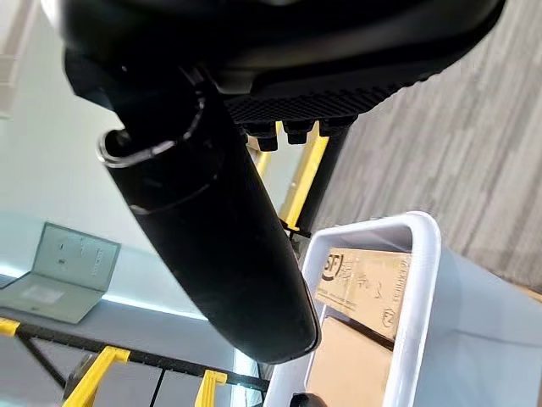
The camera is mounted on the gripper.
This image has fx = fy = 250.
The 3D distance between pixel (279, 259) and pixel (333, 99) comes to 44 millimetres.
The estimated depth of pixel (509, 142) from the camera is 740 millimetres.
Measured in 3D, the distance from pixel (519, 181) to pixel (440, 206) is 247 millimetres.
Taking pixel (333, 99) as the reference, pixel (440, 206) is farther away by 846 millimetres.
